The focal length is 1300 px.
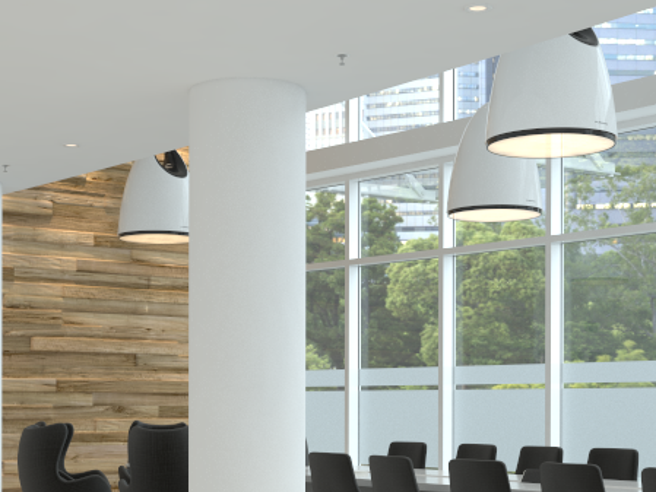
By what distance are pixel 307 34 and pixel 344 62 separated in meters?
0.53

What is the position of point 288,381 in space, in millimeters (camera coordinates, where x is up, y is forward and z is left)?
(-741, 7048, 215)

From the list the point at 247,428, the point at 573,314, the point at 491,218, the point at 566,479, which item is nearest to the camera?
the point at 247,428

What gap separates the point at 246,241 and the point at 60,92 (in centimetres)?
143

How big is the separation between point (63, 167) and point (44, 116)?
172cm

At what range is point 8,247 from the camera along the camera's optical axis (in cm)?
1578

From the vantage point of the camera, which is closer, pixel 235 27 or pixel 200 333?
pixel 235 27

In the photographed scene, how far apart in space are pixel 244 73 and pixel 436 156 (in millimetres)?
8814

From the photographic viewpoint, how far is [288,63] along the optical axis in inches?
270

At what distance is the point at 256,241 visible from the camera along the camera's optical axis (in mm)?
7044

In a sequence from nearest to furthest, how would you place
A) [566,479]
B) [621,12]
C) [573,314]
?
[621,12] → [566,479] → [573,314]

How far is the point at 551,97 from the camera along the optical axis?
858 centimetres

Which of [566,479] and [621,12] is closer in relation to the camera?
[621,12]

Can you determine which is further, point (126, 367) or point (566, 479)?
point (126, 367)

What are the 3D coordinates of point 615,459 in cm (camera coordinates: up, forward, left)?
(-180, 1088, -243)

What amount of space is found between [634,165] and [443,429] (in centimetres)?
380

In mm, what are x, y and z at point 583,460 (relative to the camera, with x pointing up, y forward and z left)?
(-2325, 13960, -2775)

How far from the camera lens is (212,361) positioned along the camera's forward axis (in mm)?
7006

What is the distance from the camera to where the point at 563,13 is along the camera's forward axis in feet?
19.9

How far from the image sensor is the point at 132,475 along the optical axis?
1203cm

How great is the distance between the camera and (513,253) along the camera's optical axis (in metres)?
15.0

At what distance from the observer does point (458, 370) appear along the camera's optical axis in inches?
607

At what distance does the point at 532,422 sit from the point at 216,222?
8272 millimetres
